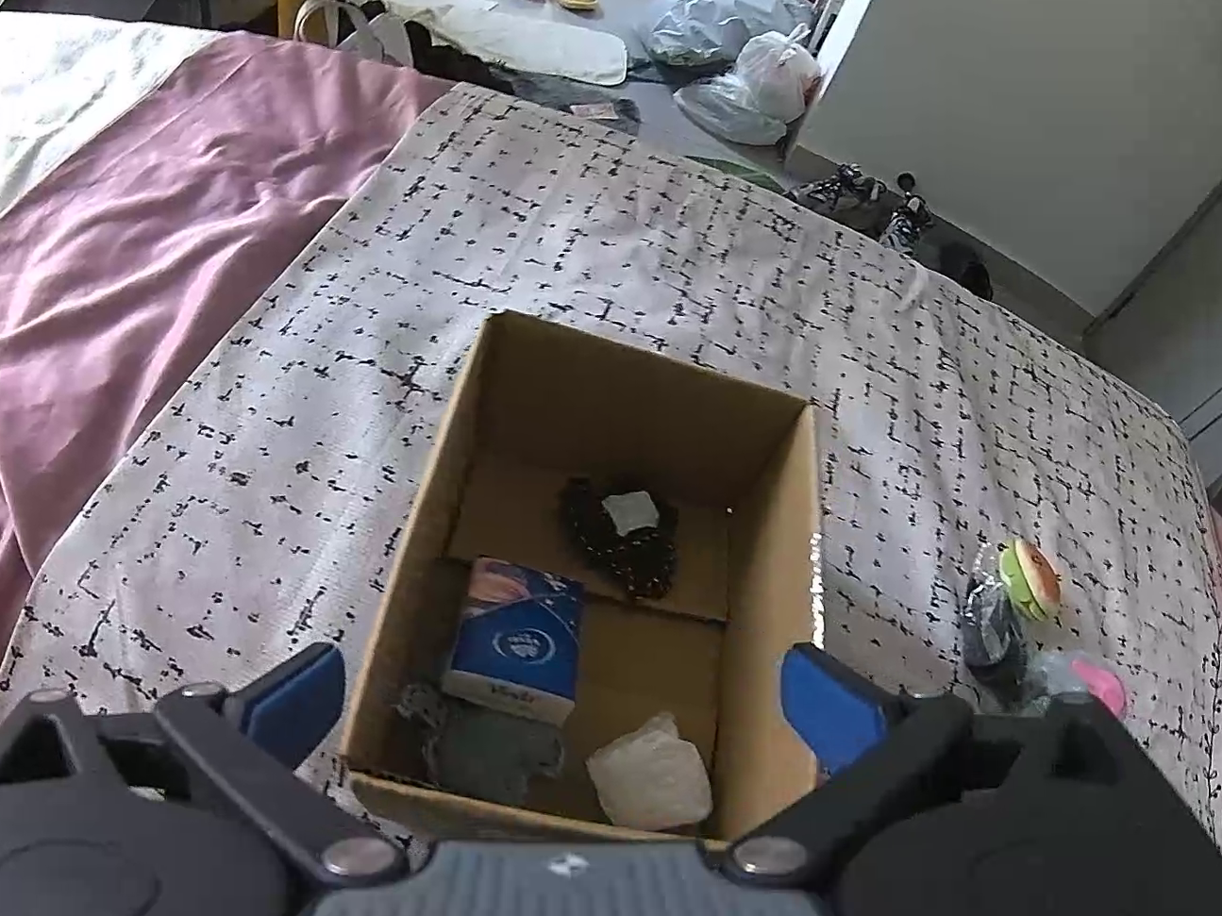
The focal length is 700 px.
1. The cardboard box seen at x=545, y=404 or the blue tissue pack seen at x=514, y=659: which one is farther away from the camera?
Probably the cardboard box.
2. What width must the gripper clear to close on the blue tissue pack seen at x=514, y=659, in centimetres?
I'd say 4.9cm.
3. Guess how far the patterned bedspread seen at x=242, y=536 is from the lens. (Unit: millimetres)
312mm or so.
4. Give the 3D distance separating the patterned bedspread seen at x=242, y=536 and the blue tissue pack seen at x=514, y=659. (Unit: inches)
Approximately 5.9in.
